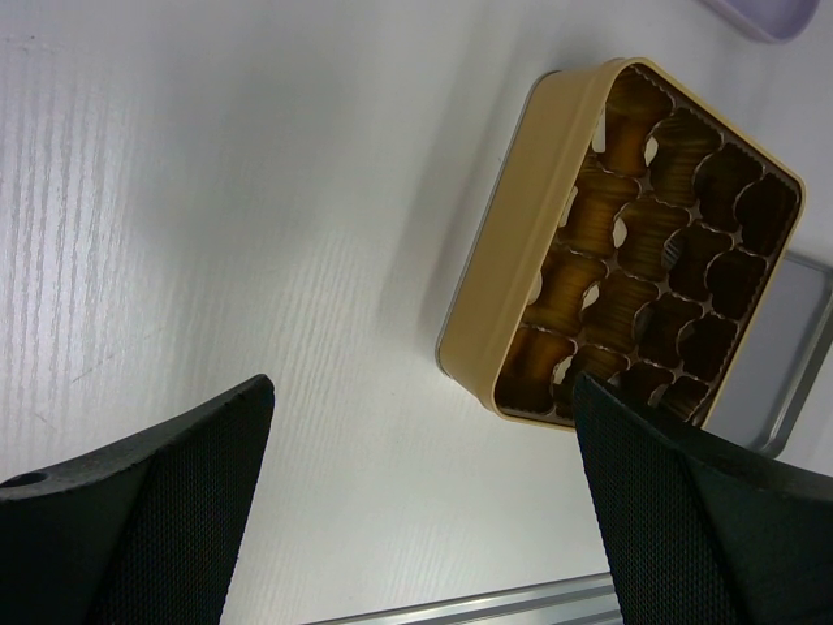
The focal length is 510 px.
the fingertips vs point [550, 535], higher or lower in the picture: higher
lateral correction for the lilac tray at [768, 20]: right
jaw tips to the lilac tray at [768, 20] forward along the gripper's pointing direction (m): 0.27
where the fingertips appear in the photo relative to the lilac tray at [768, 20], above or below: below
